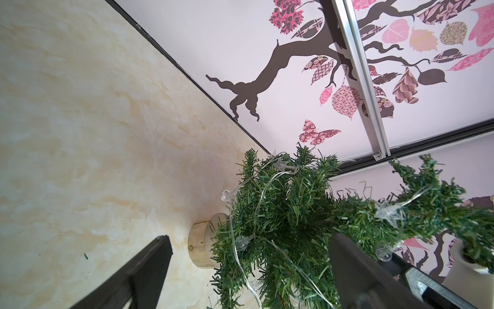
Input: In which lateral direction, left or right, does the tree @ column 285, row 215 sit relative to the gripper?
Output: Right!
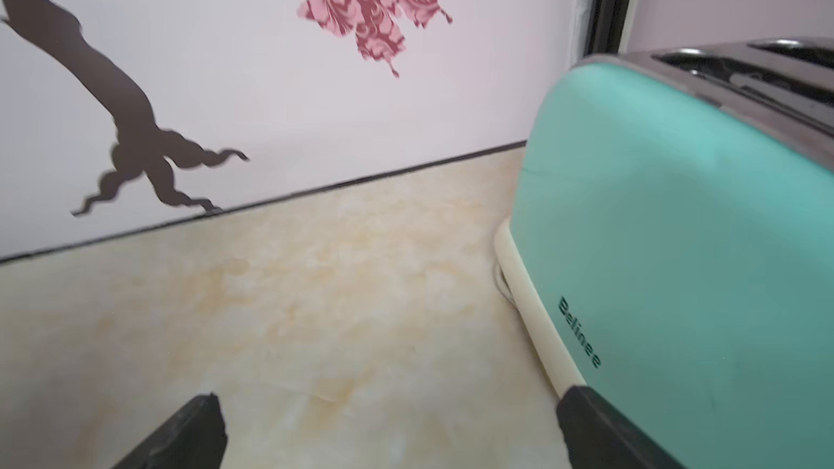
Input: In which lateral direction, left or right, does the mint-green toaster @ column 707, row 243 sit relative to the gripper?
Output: Right!
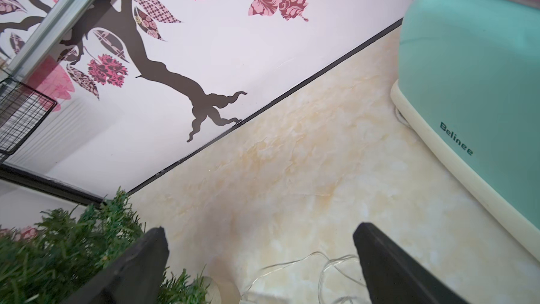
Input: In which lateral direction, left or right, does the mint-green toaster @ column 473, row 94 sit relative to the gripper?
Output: Right!
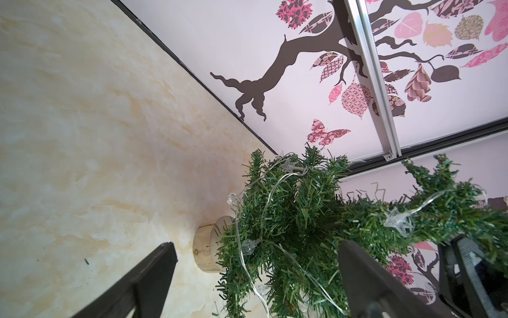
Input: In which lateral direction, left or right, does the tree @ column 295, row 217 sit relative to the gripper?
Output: Right!
